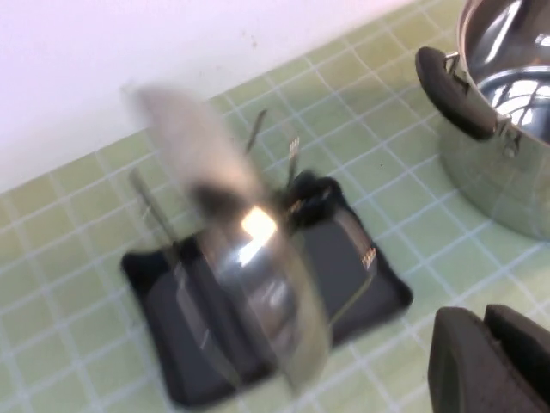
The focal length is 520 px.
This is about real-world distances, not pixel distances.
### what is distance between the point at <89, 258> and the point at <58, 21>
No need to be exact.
Looks like 20 centimeters.

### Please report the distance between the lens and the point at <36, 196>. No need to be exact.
The point at <36, 196> sits about 52 centimeters away.

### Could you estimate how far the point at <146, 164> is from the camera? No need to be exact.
About 53 centimeters from the camera.

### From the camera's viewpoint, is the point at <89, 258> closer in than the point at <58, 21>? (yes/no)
no

